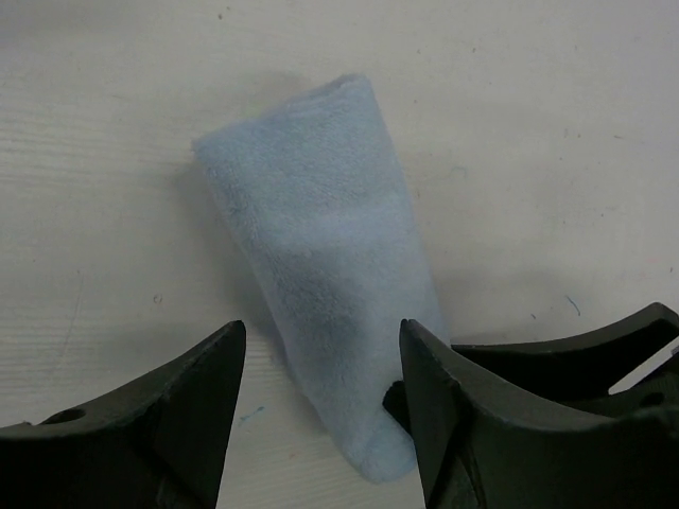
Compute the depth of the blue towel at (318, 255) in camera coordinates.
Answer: 0.162 m
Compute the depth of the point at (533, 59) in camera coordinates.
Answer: 0.293 m
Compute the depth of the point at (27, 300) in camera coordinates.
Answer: 0.178 m
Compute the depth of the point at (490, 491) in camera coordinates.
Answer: 0.065 m
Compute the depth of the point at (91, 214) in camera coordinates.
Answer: 0.186 m
